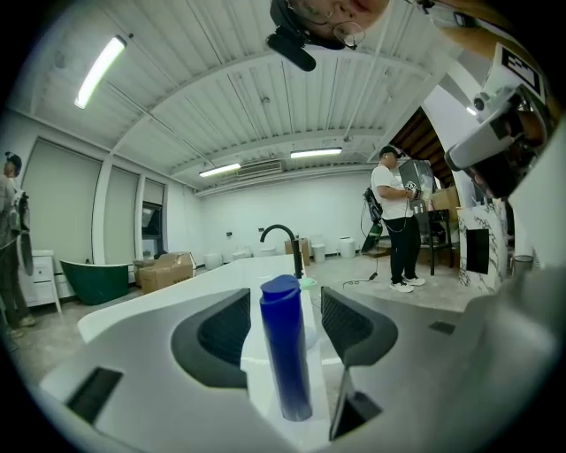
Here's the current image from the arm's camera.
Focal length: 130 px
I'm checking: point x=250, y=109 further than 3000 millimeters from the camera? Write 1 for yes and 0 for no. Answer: 0
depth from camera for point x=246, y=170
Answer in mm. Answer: 3452
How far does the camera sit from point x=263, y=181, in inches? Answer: 153.3
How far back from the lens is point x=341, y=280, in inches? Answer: 74.8
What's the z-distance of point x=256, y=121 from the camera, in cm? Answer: 206.5
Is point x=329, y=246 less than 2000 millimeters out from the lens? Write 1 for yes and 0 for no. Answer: 0
